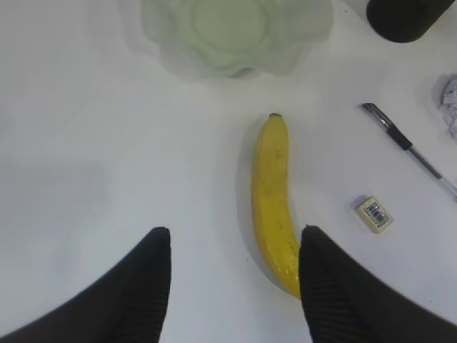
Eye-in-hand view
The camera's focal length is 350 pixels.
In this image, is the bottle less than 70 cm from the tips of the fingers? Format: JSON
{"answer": true}
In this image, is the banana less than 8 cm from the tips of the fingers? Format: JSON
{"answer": false}
